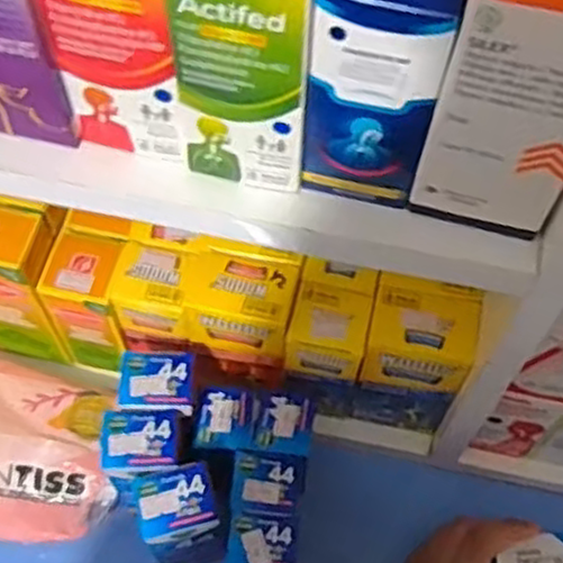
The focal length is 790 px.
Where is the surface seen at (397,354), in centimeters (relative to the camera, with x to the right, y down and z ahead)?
(6.7, 4.3, 45.6)

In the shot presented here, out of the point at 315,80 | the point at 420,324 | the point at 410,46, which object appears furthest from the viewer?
the point at 420,324

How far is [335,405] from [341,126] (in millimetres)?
263

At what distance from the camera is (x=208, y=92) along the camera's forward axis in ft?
1.026

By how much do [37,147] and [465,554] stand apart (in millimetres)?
331

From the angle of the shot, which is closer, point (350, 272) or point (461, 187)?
point (461, 187)

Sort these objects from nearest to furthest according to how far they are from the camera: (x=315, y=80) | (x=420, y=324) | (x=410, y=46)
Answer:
(x=410, y=46)
(x=315, y=80)
(x=420, y=324)

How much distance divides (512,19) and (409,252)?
0.116 metres

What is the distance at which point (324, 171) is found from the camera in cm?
33.9

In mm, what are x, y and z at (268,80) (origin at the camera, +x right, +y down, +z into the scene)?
(-5, -73, 296)

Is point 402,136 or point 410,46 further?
point 402,136

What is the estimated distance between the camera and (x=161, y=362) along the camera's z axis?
47.4 cm

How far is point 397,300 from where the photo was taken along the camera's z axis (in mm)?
466

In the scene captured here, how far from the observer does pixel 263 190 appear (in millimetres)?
352

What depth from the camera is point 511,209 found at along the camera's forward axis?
33.0 cm

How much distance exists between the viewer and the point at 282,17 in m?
0.273

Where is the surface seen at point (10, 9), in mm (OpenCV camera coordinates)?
(-98, -97, 297)

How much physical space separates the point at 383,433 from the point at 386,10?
354 millimetres

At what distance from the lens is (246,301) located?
46.4cm

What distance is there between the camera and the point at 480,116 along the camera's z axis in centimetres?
29.0

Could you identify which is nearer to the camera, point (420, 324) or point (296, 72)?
point (296, 72)

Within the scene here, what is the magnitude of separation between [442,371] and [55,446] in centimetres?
25.9

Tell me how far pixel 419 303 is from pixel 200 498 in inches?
6.70
